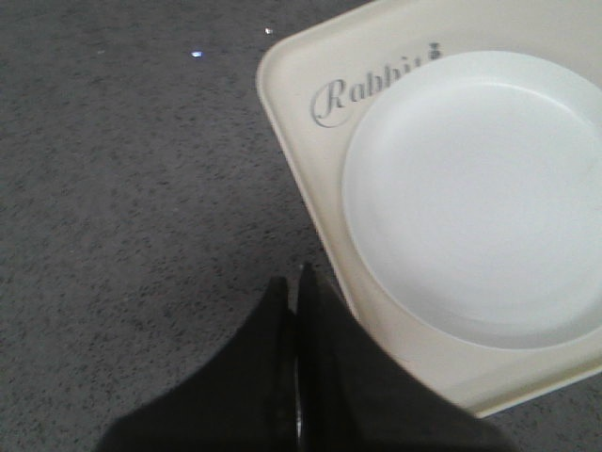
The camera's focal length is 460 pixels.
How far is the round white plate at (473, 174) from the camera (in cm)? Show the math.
Physical size: about 18.1 cm
Opposite edges: (472, 53), (472, 342)
Apparent size = 342 - 53 = 289 px
Depth = focal length * physical size / apparent size = 460 * 18.1 / 289 = 28.8 cm
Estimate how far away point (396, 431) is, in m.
0.058
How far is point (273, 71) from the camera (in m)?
0.332
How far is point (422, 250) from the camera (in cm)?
29.2
